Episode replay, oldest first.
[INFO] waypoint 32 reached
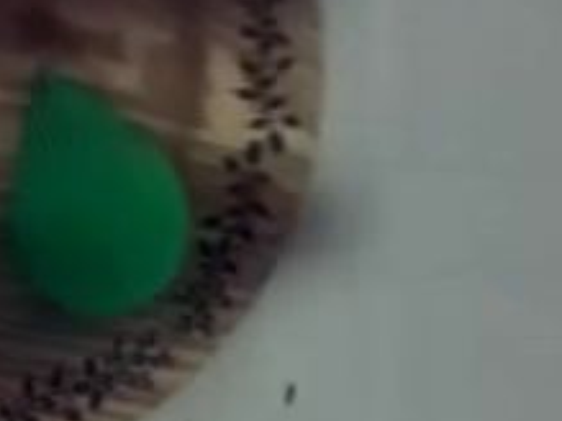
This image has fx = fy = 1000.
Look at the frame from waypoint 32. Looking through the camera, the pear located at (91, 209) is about 31 cm away.
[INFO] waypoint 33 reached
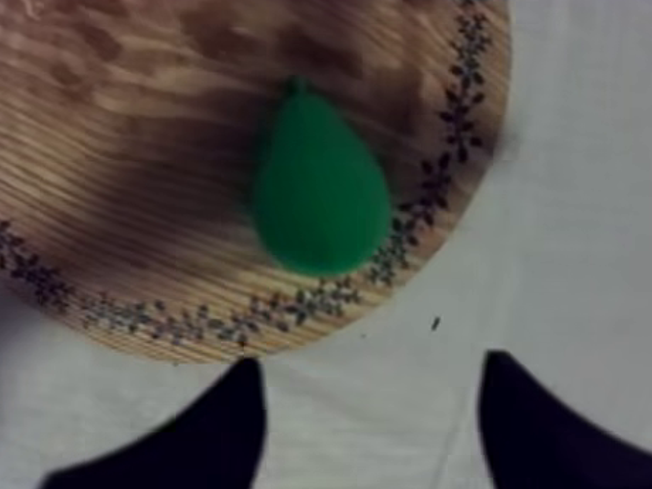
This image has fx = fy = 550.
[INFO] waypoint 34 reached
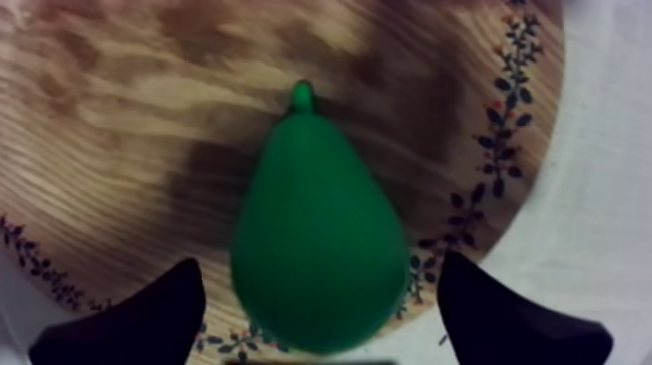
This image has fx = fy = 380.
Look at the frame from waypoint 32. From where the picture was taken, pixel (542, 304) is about 42 cm away.
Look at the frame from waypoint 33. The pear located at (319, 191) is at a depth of 22 cm.
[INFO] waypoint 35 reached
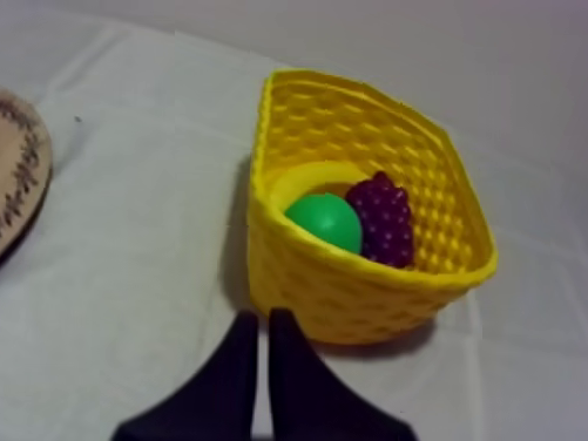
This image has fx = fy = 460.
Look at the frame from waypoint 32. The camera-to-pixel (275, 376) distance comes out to 38 cm.
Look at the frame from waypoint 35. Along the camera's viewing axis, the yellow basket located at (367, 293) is 25 cm out.
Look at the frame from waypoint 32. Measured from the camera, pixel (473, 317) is 41 cm away.
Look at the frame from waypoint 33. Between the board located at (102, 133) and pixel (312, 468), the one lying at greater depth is pixel (312, 468).
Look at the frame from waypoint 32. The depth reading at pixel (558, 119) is 42 cm.
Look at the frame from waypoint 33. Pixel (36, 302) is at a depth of 26 cm.
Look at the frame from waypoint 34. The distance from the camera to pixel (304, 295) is 11 cm.
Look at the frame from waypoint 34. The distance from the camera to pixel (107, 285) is 16 cm.
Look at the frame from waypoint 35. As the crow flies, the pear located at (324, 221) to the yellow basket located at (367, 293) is 9 cm.
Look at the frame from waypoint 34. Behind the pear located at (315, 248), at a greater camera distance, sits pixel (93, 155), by 4 cm.
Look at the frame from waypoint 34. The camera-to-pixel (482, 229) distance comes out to 15 cm.
